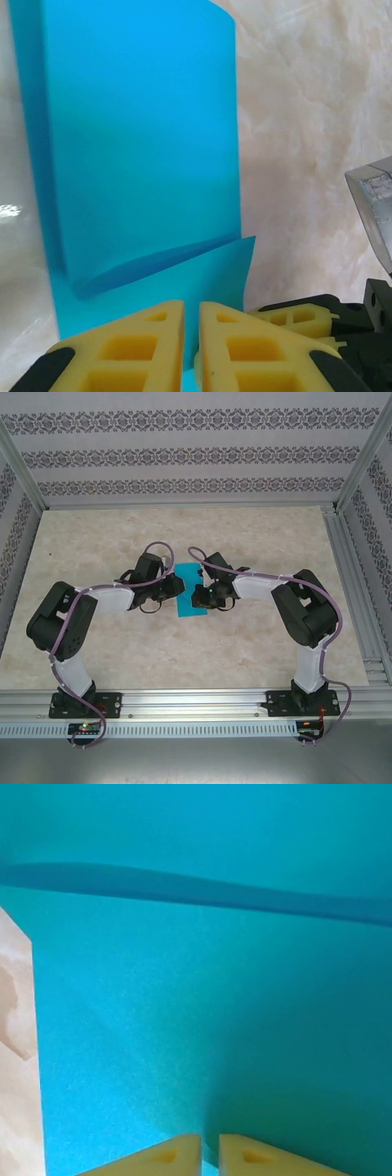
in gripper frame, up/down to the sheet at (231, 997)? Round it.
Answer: 3 cm up in the tool frame.
